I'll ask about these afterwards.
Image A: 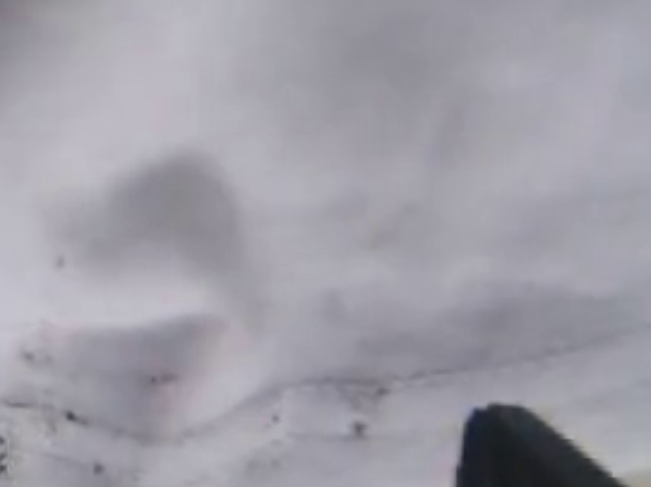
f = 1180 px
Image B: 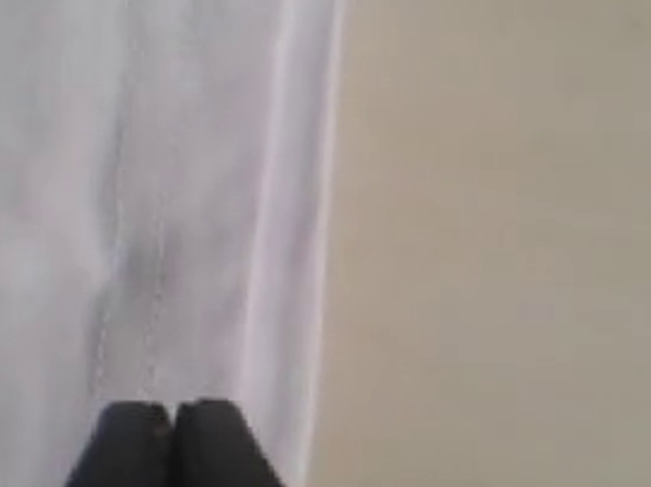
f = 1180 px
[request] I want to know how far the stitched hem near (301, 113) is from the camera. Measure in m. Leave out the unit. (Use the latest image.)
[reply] 0.158
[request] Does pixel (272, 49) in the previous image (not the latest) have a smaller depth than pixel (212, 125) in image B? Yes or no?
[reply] Yes
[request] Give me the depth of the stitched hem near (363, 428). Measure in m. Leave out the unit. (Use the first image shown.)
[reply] 0.158
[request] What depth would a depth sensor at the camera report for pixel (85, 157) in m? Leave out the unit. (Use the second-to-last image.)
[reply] 0.137
